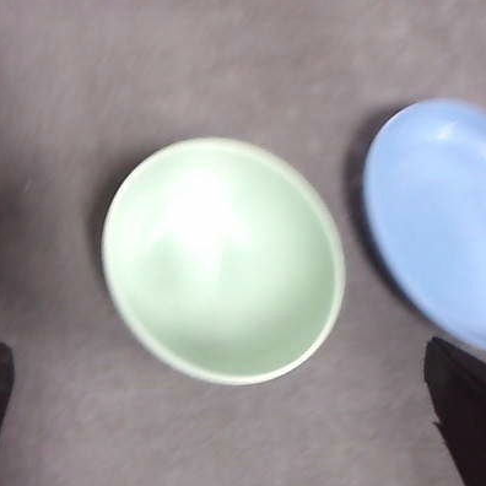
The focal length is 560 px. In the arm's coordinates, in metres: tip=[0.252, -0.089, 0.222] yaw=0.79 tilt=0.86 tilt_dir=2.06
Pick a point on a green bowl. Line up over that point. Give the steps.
Green bowl: at (223, 260)
Spot straight below the gripper: (100, 439)
Gap right in the picture ≈ 0.066 m
Gap up in the picture ≈ 0.106 m
Picture right, in the arm's axes = (cos(yaw), sin(yaw)) = (cos(0.79), sin(0.79)) = (0.704, 0.710)
Picture up, in the arm's axes = (-sin(yaw), cos(yaw)) = (-0.710, 0.704)
Move = gap right × picture right + gap up × picture up = 0.066 × (0.704, 0.710) + 0.106 × (-0.710, 0.704) = (-0.029, 0.121) m
Target = tip + move = (0.252, -0.089) + (-0.029, 0.121) = (0.223, 0.032) m
Length of the move = √((-0.029)² + 0.121²) = 0.124 m
Lined up before moving (within 0.02 m)? 0.124 ≥ 0.02, so no
